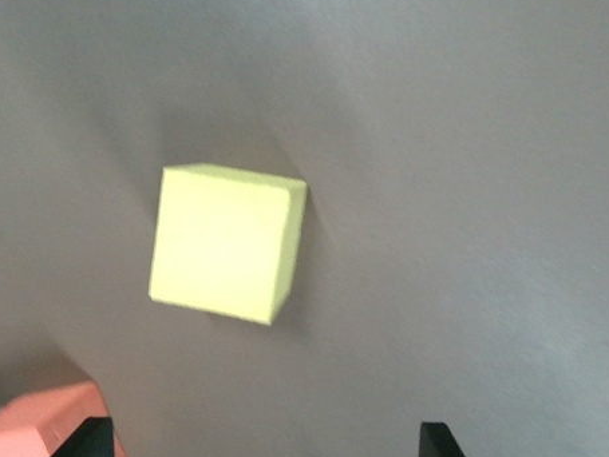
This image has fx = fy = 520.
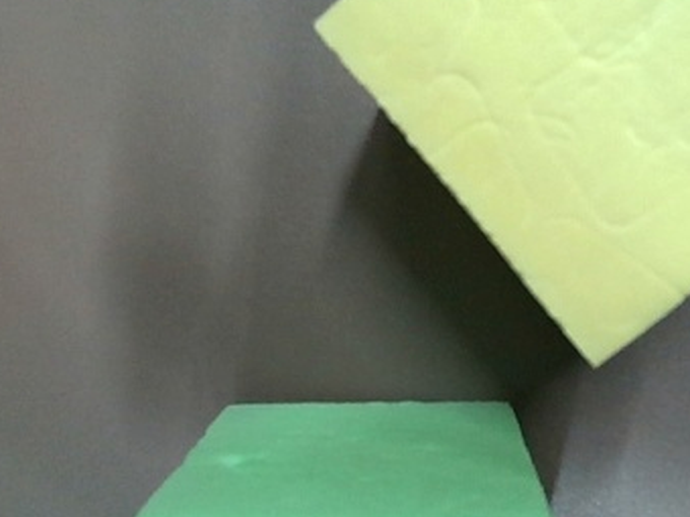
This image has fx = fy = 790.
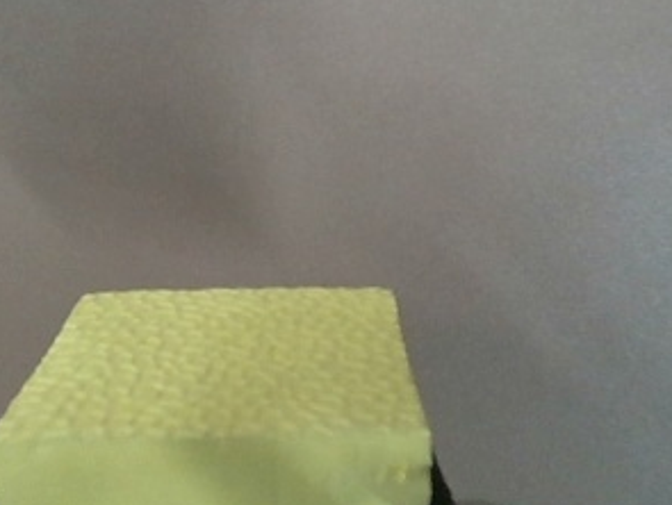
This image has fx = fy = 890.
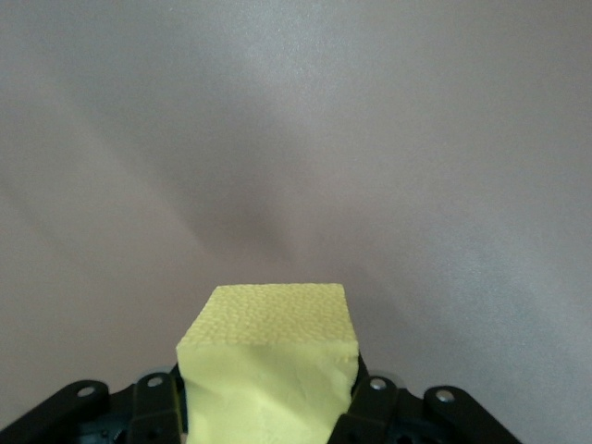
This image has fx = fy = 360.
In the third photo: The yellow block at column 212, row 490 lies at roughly 0.121 m from the camera.
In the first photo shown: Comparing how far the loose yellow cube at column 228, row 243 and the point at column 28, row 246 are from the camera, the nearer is the loose yellow cube at column 228, row 243.
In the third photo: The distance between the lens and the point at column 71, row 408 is 0.126 m.
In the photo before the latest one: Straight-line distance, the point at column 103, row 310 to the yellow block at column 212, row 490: 0.050 m.
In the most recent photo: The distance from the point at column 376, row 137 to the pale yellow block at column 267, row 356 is 0.187 m.
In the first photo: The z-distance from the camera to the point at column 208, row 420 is 0.323 m.
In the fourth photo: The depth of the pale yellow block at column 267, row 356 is 0.114 m.
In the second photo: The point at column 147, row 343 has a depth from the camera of 0.182 m.
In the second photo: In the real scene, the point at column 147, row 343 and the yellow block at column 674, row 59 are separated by 0.129 m, point to point.
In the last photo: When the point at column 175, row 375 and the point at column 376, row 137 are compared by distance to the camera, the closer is the point at column 175, row 375.
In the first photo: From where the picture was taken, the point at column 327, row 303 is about 0.299 m away.
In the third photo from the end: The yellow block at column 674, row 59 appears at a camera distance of 0.097 m.
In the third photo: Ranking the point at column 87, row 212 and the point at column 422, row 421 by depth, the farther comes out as the point at column 87, row 212.
